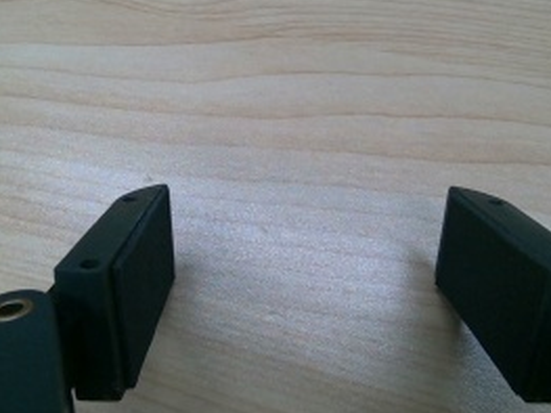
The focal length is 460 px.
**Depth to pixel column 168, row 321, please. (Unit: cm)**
Judging by eye, pixel column 168, row 321 is 10.1 centimetres from the camera.

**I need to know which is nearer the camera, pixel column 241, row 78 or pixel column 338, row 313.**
Out of pixel column 241, row 78 and pixel column 338, row 313, closest to the camera is pixel column 338, row 313.

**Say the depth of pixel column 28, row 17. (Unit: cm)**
In this image, the depth of pixel column 28, row 17 is roughly 14.7 centimetres.

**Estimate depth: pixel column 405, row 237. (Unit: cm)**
Pixel column 405, row 237 is at a depth of 11.2 centimetres.

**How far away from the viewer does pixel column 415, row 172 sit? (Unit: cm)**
Relative to the camera, pixel column 415, row 172 sits at a depth of 12.2 centimetres.

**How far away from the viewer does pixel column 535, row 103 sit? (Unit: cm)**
From the viewpoint of this photo, pixel column 535, row 103 is 13.5 centimetres away.

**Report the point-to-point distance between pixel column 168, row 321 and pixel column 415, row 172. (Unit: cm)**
The direct distance between pixel column 168, row 321 and pixel column 415, row 172 works out to 7.3 centimetres.

